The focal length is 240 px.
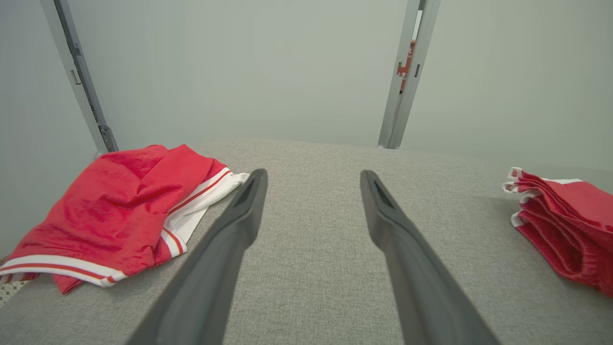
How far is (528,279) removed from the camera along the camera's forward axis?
0.22 meters

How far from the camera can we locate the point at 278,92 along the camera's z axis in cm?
72.4

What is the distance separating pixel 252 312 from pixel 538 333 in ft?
0.78

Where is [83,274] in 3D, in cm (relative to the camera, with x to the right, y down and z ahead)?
(-20.0, 9.8, 19.8)

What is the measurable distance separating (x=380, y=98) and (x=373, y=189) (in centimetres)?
68.6

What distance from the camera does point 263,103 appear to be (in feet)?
2.45

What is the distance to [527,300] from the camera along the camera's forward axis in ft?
0.66

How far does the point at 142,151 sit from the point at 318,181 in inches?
9.43

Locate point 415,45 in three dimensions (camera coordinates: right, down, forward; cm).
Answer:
(30.1, -33.3, 63.9)

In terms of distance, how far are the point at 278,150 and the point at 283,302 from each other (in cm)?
27.7

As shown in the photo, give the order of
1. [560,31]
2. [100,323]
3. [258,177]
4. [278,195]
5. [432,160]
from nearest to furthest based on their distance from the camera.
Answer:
[258,177] → [100,323] → [278,195] → [432,160] → [560,31]

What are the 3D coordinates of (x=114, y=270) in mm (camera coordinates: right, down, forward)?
(-170, 93, 199)

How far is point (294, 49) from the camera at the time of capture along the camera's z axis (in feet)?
2.17

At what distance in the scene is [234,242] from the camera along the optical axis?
7.1 cm

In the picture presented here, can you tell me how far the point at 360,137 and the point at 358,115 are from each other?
0.08 metres

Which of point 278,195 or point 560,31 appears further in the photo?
point 560,31

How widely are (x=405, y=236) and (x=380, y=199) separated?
1.9cm

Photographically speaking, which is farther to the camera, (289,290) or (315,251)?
(315,251)

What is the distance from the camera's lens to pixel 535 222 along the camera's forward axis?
250mm

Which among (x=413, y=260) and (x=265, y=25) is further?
(x=265, y=25)

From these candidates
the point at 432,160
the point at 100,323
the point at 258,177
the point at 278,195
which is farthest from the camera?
the point at 432,160

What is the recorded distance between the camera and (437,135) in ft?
2.48

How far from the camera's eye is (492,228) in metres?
0.27
